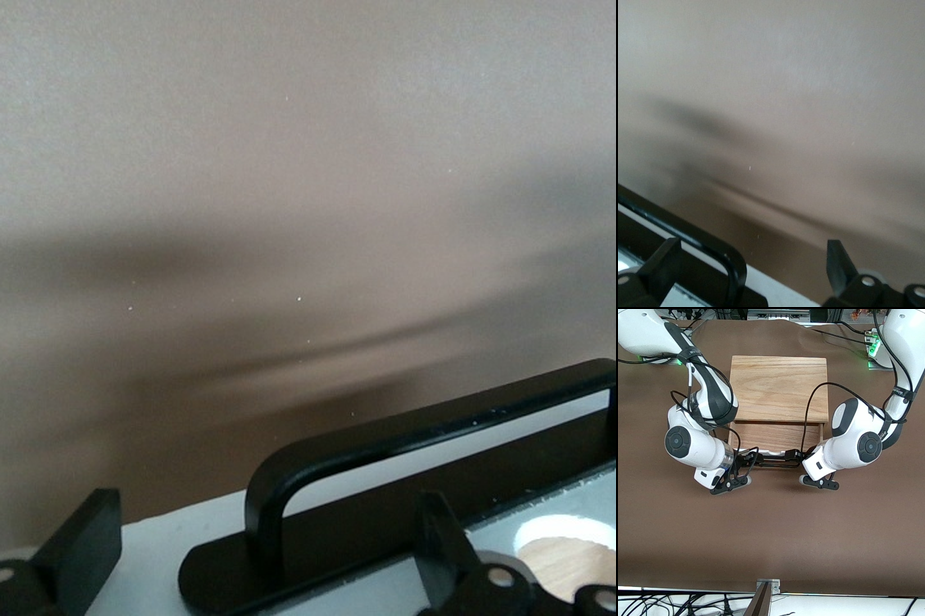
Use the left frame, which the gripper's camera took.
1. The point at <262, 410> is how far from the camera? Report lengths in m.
0.301 m.
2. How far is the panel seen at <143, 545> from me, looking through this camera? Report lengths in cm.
15.8 cm.
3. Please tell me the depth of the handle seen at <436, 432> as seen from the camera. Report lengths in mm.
166 mm.
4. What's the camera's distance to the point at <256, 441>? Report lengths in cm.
30.5 cm.
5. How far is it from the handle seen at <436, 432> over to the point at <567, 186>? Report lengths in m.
0.284 m.
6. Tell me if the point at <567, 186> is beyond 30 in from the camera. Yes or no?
No.
